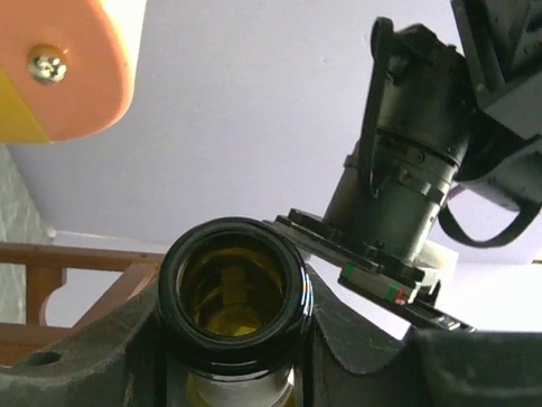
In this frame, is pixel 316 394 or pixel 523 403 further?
pixel 316 394

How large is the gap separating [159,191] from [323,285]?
0.684 metres

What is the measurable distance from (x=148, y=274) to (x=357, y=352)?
0.387 meters

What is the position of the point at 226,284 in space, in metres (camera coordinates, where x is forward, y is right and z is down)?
(0.118, -0.011, 0.020)

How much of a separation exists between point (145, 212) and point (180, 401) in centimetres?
72.7

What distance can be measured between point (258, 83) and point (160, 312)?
1.741ft

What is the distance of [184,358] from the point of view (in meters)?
0.099

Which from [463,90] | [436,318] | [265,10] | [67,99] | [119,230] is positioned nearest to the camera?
[436,318]

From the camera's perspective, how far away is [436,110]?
0.816 feet

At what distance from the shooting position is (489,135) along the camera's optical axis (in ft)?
0.875

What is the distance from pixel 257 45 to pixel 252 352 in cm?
51.0

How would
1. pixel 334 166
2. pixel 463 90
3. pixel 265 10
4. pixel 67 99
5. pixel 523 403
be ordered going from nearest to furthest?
pixel 523 403, pixel 463 90, pixel 67 99, pixel 265 10, pixel 334 166

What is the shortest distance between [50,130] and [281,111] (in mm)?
333

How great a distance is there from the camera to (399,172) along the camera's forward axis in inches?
9.84

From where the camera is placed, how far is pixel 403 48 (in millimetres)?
251

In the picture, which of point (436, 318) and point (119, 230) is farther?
point (119, 230)

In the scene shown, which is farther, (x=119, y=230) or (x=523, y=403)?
(x=119, y=230)

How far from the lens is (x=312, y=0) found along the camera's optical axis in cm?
51.6

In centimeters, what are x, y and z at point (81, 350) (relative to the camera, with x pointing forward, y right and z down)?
(7.8, -3.1, 2.4)

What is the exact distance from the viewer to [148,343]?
8.7cm

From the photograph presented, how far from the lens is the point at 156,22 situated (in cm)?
53.8

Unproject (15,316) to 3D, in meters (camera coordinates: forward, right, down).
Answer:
(0.716, -0.384, 0.170)

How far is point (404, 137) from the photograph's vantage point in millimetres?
250
